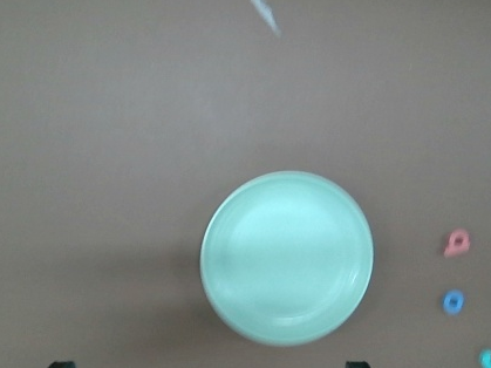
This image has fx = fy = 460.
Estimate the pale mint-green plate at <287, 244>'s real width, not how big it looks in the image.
~19.7 cm

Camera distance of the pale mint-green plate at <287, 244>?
~53.7 cm

